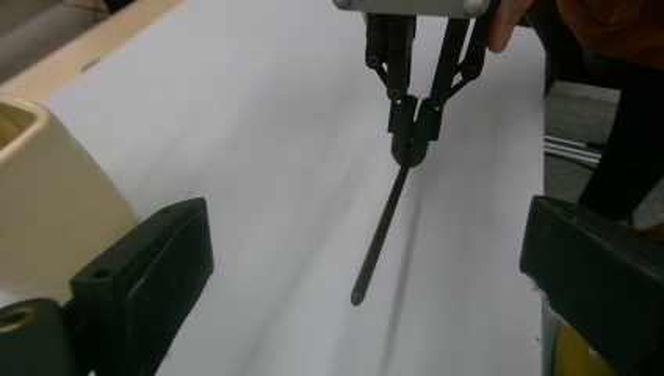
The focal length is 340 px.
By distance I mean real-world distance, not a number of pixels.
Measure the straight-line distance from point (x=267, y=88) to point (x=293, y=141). 8.7cm
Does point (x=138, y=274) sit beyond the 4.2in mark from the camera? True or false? false
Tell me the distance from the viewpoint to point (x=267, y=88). 36.7cm
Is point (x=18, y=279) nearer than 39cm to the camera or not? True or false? true
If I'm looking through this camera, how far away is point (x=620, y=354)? 6.5cm
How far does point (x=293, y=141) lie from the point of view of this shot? 32.0cm
